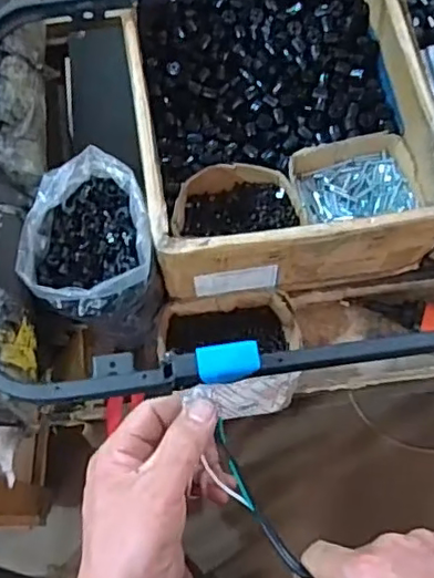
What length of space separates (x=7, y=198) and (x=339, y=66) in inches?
19.52

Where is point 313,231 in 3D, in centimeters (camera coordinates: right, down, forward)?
(10.5, -6.3, 70.0)

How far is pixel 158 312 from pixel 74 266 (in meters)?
0.151

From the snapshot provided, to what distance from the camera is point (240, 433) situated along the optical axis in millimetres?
1471

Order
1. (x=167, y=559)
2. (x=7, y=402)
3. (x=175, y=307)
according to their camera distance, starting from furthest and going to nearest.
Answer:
(x=175, y=307), (x=7, y=402), (x=167, y=559)

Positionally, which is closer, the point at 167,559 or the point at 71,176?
the point at 167,559

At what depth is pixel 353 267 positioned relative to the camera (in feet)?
2.674

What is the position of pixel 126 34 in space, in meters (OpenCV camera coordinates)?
(-0.113, -0.318, 0.778)

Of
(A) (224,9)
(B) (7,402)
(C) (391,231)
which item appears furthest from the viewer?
(A) (224,9)

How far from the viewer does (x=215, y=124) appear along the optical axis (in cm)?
91.8

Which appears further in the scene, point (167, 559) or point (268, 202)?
point (268, 202)

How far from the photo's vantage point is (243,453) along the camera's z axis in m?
1.466

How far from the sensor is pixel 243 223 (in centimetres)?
84.2

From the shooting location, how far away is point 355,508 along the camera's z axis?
56.24 inches

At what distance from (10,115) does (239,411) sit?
0.442 meters

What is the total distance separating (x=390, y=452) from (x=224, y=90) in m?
0.894

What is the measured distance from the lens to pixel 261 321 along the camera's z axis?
844 mm

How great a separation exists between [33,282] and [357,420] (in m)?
0.969

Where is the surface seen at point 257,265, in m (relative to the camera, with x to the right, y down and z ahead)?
(0.047, -0.029, 0.749)

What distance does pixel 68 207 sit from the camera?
28.70 inches

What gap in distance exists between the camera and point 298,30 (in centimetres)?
91.0

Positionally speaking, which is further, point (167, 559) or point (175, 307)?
point (175, 307)

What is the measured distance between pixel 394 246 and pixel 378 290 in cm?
12.6
